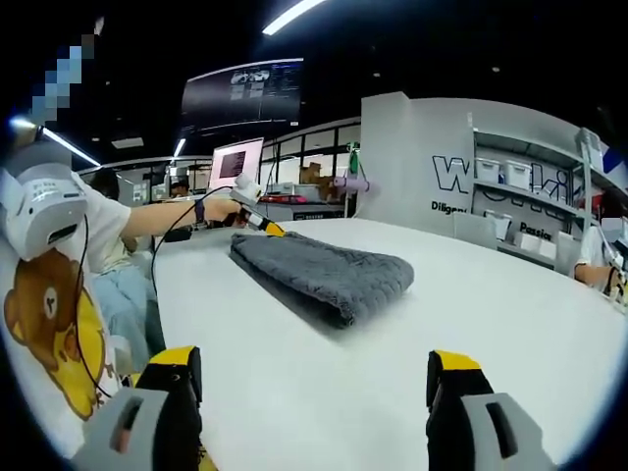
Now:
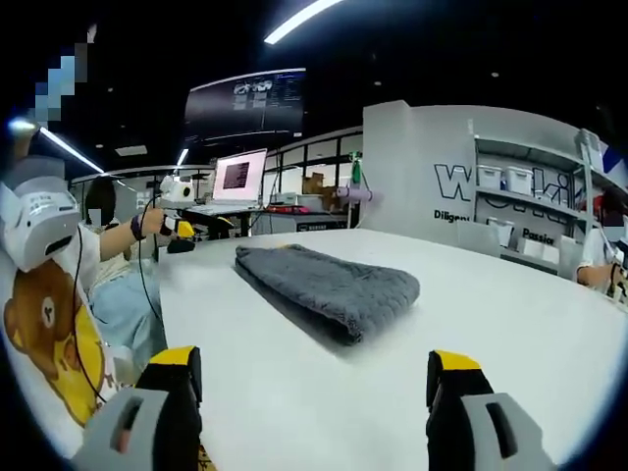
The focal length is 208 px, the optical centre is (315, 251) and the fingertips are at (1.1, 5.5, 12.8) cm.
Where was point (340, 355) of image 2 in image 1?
[333, 338]
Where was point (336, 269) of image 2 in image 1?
[330, 255]
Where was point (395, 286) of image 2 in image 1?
[389, 271]
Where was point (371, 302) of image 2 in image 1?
[364, 286]
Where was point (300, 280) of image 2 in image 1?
[295, 265]
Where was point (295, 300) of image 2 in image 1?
[288, 284]
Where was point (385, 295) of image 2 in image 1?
[378, 280]
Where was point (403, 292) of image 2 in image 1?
[397, 278]
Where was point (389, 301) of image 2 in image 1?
[382, 285]
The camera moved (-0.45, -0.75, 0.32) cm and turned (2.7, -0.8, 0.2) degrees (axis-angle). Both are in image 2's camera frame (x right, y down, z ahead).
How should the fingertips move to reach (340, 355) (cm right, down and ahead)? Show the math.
Same point in image 1: (333, 338)
Lens distortion: small
With the camera's turn undone = (333, 338) rotated by (-2.7, 0.8, -0.2) degrees = (337, 350)
Shift in y = 350 - 355 = -5 px, too small to triangulate
Depth: about 19.7 cm
Right of the camera: about 2.7 cm
Down from the camera: about 10.9 cm
From the fingertips = (right, down, depth) - fingertips = (2.7, 10.9, 19.7) - (1.1, 5.5, 12.8) = (1.6, 5.4, 6.9) cm
Between the fingers? no
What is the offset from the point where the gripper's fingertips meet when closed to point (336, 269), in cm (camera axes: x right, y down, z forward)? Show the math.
Same point in image 1: (330, 255)
Lens distortion: small
With the camera's turn undone = (330, 255) rotated by (-2.7, 0.8, -0.2) degrees = (333, 265)
Shift in y = 265 - 269 = -4 px, too small to triangulate
Depth: about 37.8 cm
Right of the camera = (x - centre x) * depth / focal length = (336 - 315) * 37.8 / 208 = 3.8 cm
Down from the camera = (y - centre y) * depth / focal length = (269 - 251) * 37.8 / 208 = 3.3 cm
From the fingertips = (right, down, depth) - fingertips = (3.8, 3.3, 37.8) - (1.1, 5.5, 12.8) = (2.7, -2.2, 25.0) cm
Between the fingers? no
